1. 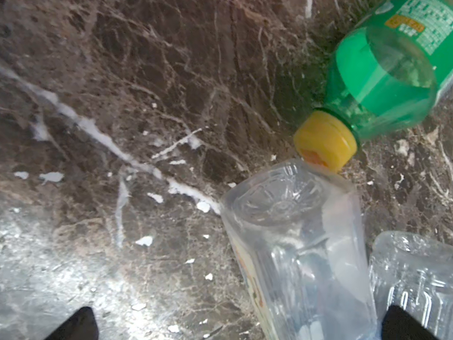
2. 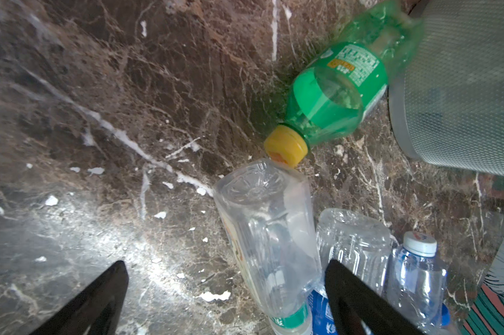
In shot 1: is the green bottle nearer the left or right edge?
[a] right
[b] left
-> a
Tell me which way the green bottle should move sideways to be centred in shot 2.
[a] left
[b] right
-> a
